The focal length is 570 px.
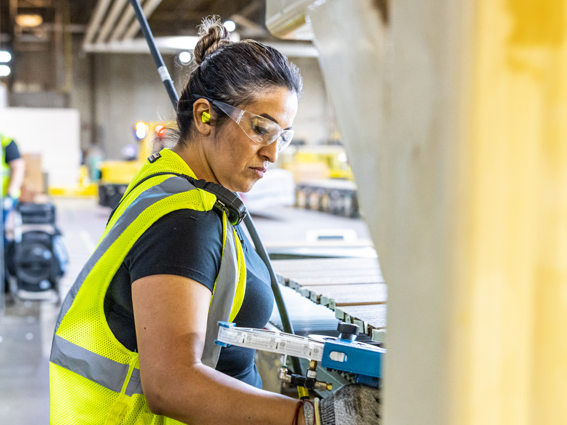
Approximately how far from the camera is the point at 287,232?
9883mm

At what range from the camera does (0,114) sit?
1489cm

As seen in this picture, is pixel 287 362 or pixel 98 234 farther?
pixel 98 234

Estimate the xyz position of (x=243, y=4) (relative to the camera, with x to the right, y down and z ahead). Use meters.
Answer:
(-1.15, -6.03, 16.63)

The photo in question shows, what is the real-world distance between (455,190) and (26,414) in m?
3.61

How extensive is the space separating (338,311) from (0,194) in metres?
4.70

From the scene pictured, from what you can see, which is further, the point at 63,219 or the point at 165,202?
the point at 63,219

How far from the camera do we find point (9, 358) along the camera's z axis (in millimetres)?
4238

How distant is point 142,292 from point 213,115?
487mm

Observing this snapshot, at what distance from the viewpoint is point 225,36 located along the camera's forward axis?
1.55 m

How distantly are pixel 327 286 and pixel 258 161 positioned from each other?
59 centimetres

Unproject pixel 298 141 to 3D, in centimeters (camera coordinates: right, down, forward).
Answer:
(48, -225, 1826)

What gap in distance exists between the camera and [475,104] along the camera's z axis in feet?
1.26

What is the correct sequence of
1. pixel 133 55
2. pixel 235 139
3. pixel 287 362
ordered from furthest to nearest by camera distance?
pixel 133 55 → pixel 287 362 → pixel 235 139

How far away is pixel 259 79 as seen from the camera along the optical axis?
1.30 meters

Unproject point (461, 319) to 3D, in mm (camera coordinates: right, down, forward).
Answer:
(124, 74, 396)

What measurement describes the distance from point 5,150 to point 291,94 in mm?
5110

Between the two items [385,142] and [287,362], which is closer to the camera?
[385,142]

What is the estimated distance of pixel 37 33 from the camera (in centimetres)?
1806

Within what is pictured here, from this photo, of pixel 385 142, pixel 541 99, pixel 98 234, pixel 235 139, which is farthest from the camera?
pixel 98 234

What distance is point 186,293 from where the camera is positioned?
0.97m

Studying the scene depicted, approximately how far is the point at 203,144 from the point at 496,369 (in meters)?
1.02

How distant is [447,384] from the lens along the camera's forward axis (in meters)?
0.41
